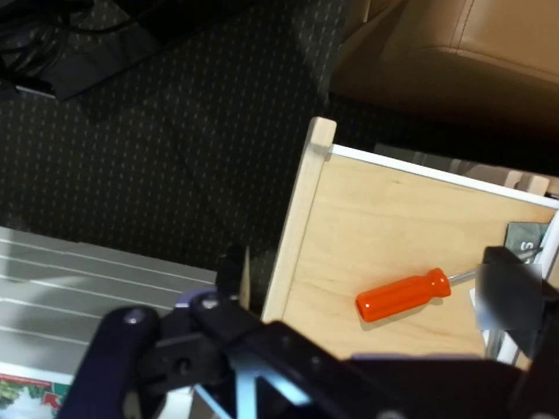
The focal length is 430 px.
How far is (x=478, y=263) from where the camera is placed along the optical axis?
42.2 centimetres

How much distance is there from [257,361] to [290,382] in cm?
1.0

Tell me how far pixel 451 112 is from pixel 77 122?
856 mm

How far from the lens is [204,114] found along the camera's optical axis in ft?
3.52

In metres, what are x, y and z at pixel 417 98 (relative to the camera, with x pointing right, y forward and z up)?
(0.241, 0.741, 0.194)

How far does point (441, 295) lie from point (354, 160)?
0.498ft

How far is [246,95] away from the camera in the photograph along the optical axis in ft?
3.51

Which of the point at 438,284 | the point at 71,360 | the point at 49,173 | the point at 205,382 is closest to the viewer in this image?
the point at 205,382

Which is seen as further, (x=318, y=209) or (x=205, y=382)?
(x=318, y=209)

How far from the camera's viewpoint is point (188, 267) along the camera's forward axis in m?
1.05

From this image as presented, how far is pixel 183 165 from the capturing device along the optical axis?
1.10 m

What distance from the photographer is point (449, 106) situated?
718 mm

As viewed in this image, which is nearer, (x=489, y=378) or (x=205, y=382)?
(x=489, y=378)

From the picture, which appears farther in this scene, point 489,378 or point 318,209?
point 318,209

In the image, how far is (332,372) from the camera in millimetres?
82

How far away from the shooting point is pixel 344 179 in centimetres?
39.7

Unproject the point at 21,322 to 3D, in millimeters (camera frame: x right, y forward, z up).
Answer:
(-395, 664, -173)

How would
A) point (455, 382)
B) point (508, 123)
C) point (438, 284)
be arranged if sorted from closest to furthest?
point (455, 382) → point (438, 284) → point (508, 123)

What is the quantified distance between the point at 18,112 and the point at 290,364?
1.18 meters

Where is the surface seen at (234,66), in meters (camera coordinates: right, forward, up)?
(-0.110, 1.050, 0.350)

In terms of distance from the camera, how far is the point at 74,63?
3.212ft

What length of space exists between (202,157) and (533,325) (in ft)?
3.37

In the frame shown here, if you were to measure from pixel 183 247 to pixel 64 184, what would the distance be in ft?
1.10
